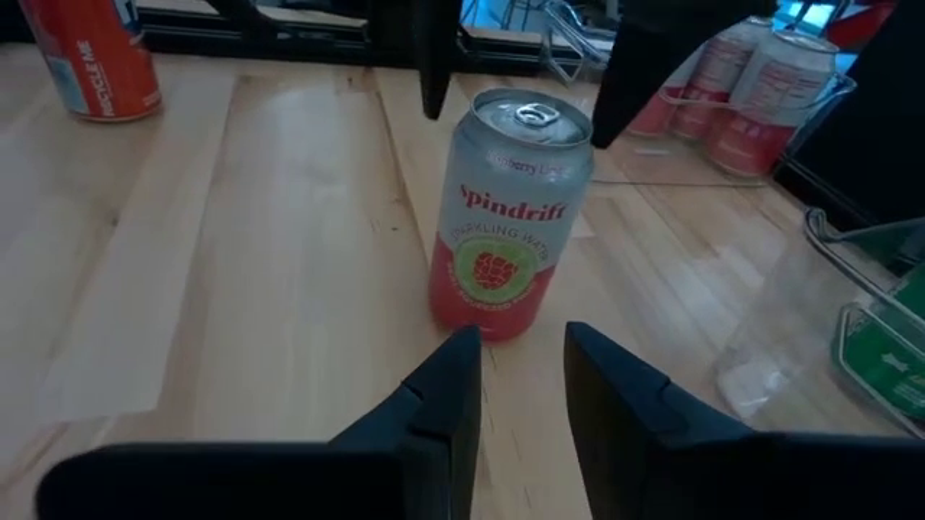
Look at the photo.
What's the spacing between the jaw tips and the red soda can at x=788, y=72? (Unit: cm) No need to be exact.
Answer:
44
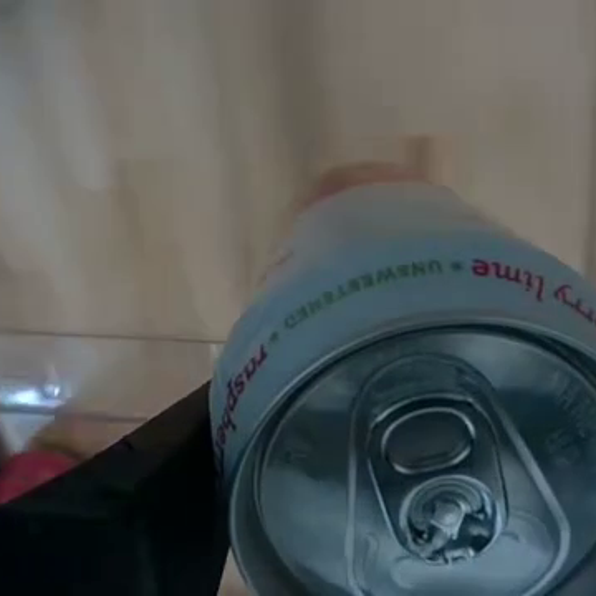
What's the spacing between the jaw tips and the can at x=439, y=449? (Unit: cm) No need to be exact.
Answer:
3
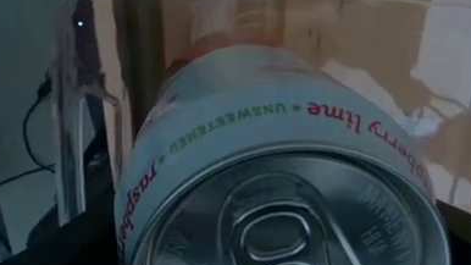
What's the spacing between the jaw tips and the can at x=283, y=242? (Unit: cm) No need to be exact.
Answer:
3
